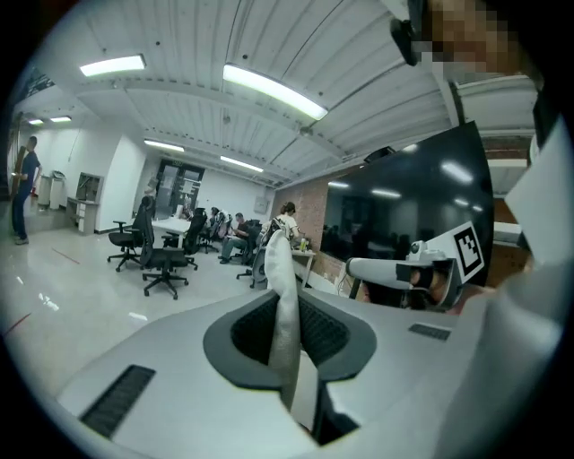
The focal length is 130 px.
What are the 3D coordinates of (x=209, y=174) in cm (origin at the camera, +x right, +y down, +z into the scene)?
(-265.3, -179.5, 417.5)

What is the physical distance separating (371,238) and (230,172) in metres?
4.732

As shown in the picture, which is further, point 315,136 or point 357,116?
point 315,136

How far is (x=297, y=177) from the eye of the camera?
13.907 ft

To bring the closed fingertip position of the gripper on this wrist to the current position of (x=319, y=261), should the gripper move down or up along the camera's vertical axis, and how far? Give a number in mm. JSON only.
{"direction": "down", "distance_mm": 641}

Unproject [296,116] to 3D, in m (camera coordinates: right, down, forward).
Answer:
(0.170, -1.742, 1.812)

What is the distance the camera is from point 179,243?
1.696 m

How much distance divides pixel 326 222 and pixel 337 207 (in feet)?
0.651

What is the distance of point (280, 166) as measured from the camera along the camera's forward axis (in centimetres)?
394.9

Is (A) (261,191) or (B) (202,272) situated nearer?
(B) (202,272)

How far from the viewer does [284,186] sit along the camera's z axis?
449.5 cm

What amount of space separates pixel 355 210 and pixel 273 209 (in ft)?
15.362

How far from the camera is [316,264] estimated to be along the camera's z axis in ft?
8.582

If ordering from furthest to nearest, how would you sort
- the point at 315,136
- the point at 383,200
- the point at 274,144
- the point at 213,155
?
1. the point at 213,155
2. the point at 274,144
3. the point at 315,136
4. the point at 383,200

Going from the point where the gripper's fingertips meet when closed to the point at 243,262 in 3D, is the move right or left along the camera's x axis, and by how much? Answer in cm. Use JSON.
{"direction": "left", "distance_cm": 72.9}

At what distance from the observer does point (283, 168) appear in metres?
4.047

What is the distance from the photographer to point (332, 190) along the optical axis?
1.226 metres

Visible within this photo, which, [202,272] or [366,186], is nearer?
[366,186]

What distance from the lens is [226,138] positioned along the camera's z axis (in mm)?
2763

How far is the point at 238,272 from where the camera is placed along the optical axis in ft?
8.348

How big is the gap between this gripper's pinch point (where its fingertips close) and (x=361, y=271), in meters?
0.098

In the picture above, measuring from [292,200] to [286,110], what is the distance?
2.651 meters

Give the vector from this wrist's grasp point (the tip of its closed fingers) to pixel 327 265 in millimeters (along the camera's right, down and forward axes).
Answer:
(757, 676, 2237)

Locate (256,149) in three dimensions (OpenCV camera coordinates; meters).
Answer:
(-0.760, -1.965, 3.149)

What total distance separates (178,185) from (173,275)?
12.438ft

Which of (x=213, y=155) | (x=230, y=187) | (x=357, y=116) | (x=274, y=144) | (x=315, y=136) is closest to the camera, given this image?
(x=357, y=116)

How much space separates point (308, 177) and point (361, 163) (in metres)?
1.591
